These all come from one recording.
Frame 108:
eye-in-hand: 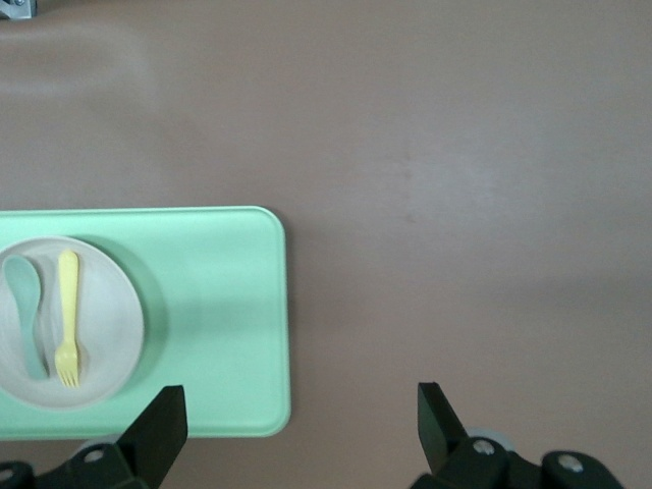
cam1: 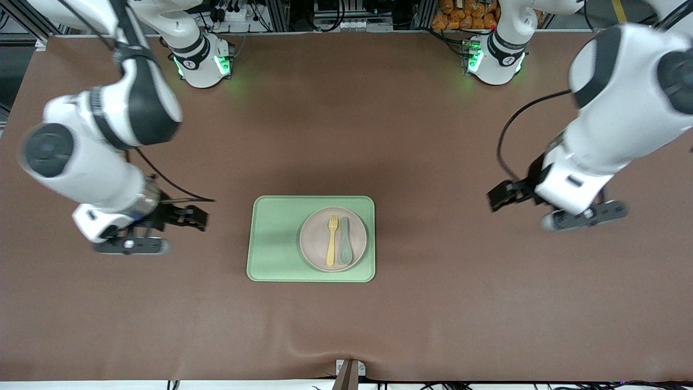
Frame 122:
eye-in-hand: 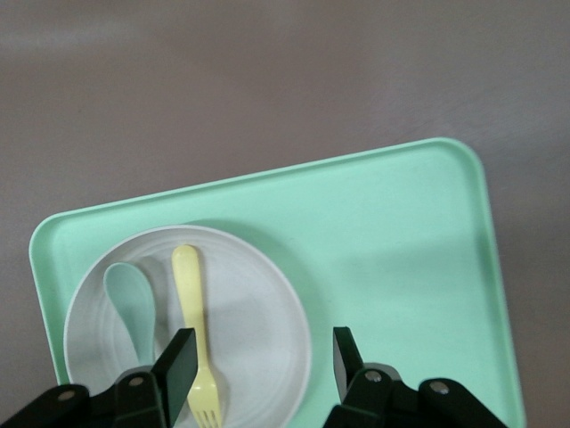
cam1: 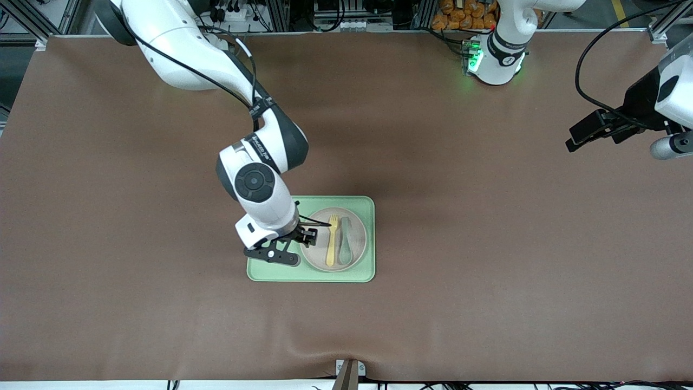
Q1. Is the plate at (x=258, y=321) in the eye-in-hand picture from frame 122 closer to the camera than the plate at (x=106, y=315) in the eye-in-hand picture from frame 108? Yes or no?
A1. yes

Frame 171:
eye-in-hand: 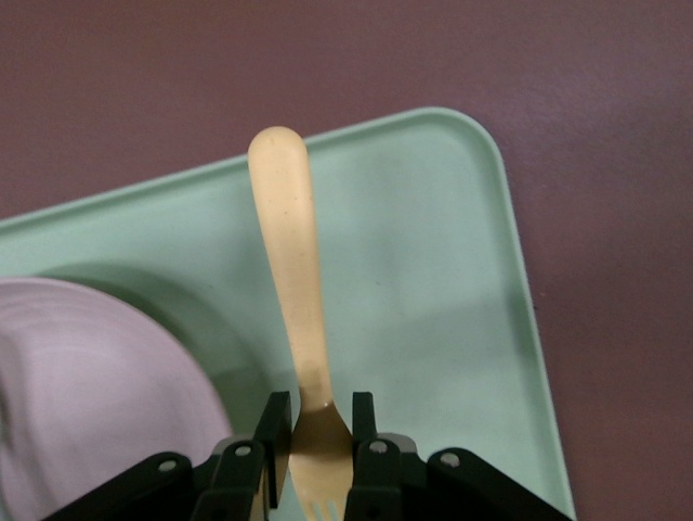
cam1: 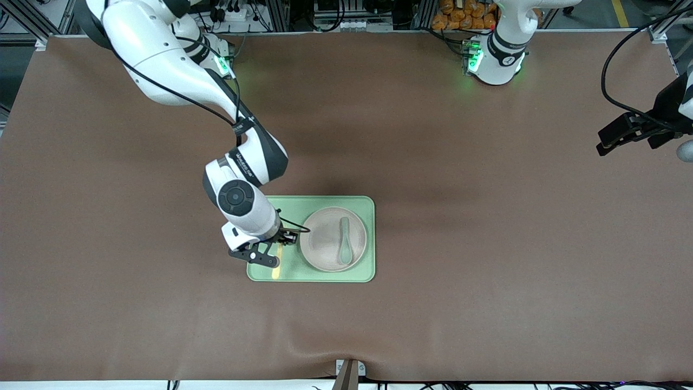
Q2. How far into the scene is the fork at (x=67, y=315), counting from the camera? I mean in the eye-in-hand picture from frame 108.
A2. 44.4 centimeters

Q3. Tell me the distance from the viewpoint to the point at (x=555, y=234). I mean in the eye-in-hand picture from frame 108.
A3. 43.9 centimeters

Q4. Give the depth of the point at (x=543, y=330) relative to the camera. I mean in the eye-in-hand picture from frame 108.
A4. 44.8 centimeters

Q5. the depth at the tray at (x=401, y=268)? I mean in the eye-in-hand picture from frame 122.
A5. 28.0 centimeters

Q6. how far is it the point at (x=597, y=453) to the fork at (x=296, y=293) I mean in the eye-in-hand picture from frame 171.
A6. 19.9 centimeters

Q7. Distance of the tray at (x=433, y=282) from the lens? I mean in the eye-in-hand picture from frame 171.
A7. 21.2 centimeters

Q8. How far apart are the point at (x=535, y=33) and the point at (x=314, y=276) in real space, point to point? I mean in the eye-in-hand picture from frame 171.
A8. 16.8 centimeters

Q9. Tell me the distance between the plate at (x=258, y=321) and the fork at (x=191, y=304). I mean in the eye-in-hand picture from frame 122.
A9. 5.7 centimeters

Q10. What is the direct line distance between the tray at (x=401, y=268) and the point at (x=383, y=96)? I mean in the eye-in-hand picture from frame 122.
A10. 14.0 centimeters

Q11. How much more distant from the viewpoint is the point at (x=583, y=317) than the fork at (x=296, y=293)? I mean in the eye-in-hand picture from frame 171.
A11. 8.3 centimeters

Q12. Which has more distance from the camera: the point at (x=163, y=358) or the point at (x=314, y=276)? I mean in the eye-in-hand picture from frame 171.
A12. the point at (x=163, y=358)

